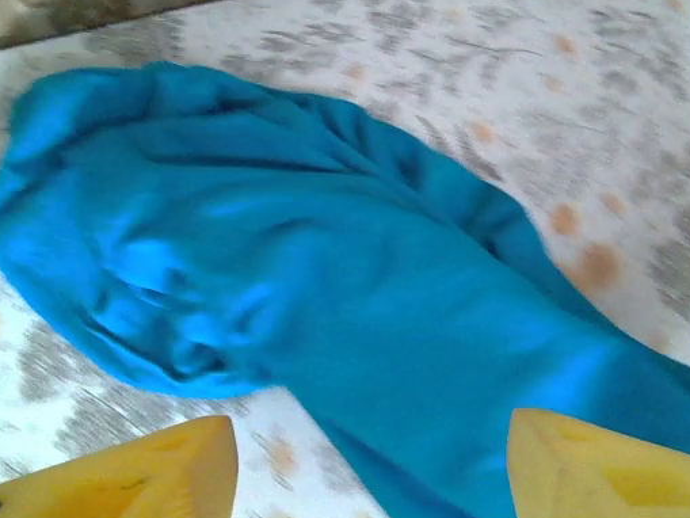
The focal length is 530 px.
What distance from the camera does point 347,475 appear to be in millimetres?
279

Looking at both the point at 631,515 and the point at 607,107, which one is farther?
the point at 607,107

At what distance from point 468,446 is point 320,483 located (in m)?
0.083

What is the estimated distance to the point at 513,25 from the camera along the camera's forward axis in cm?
39.1

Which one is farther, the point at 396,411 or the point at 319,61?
the point at 319,61

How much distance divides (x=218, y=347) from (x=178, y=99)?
0.411ft

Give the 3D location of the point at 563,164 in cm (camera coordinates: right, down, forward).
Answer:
(15.5, -6.7, 36.6)

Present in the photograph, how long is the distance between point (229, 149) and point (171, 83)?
0.048 metres

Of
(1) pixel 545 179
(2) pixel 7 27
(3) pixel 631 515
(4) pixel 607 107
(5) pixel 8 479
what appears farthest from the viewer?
(4) pixel 607 107

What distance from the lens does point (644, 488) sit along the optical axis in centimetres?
7.1

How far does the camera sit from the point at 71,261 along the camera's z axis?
254 millimetres

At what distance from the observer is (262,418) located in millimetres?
277

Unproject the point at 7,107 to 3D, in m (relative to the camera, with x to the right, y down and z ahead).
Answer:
(-0.184, -0.082, 0.289)

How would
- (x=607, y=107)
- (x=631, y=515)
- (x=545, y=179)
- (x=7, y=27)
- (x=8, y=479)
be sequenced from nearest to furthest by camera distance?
1. (x=631, y=515)
2. (x=8, y=479)
3. (x=7, y=27)
4. (x=545, y=179)
5. (x=607, y=107)

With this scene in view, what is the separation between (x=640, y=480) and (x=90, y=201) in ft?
0.792

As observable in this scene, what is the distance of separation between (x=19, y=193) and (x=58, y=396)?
100 millimetres

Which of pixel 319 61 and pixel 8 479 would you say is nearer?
pixel 8 479

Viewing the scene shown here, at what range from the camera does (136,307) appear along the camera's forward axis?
0.257m

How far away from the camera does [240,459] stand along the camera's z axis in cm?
26.9

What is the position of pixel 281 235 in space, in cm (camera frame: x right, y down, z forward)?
(-2.9, -1.1, 24.1)

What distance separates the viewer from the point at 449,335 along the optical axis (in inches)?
9.63

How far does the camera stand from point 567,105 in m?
0.382
